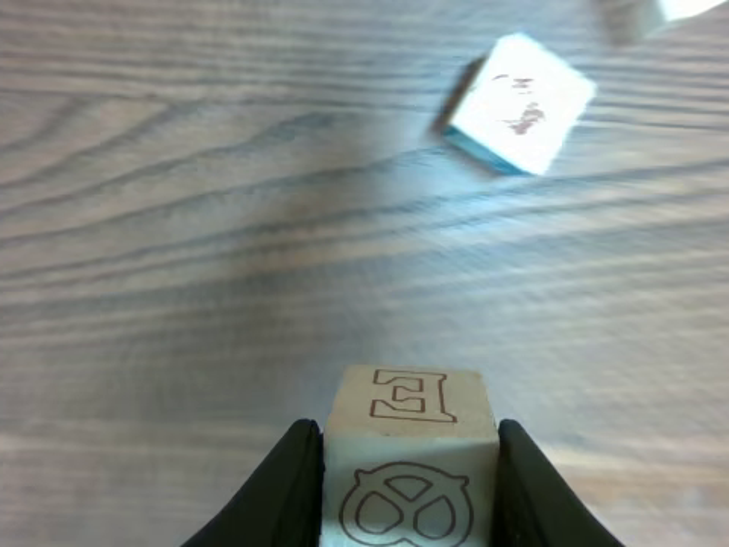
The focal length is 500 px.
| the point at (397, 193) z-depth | 17.9 cm |
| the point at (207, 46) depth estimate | 17.1 cm |
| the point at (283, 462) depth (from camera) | 7.8 cm |
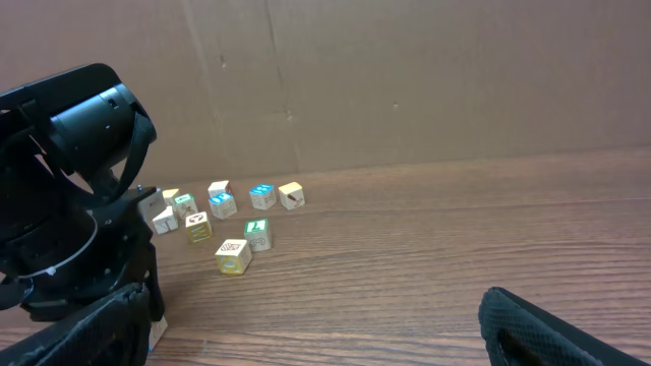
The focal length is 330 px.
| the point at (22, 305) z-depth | 24.0 cm |
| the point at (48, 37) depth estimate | 62.2 cm |
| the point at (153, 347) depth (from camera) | 31.9 cm |
